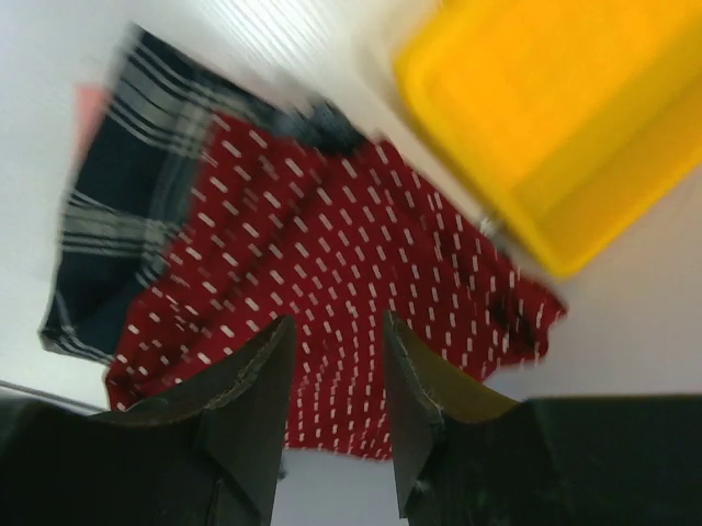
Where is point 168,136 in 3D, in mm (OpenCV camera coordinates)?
(-88, -62, 206)

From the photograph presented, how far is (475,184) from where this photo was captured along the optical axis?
30.7 centimetres

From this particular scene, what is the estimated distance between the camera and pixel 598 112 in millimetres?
350

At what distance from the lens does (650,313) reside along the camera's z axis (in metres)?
0.320

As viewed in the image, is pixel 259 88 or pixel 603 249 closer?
pixel 259 88

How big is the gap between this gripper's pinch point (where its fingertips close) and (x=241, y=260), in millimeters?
79

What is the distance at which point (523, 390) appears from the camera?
355mm

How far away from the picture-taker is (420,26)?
0.885 feet

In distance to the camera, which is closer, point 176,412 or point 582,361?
point 176,412

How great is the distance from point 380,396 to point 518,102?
23.7 cm

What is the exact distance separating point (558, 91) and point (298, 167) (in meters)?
0.239

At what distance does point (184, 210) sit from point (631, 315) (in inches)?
12.81

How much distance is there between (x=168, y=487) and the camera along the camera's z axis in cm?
5.5

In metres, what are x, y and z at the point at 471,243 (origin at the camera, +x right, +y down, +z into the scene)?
(0.072, -0.014, 0.265)

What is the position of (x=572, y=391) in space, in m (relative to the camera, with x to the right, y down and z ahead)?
(0.168, 0.097, 0.330)

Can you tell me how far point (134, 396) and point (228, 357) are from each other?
0.558 ft

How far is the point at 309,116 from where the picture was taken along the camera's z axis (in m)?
0.219

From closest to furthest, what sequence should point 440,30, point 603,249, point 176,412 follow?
1. point 176,412
2. point 440,30
3. point 603,249

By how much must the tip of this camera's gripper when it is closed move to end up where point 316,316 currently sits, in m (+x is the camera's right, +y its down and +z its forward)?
(-0.015, 0.008, 0.088)

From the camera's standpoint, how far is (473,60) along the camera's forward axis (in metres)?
0.290

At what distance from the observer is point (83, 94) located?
234 mm

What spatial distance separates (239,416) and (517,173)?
33.9 cm

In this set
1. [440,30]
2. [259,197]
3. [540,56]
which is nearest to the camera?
[259,197]

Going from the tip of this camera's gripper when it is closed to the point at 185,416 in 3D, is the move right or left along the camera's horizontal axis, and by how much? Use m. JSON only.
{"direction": "left", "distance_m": 0.019}

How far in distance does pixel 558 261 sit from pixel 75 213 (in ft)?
1.143

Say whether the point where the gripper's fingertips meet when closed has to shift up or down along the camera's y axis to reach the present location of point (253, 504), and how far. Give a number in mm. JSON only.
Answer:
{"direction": "down", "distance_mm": 28}

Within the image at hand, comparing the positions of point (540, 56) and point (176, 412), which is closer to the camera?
point (176, 412)
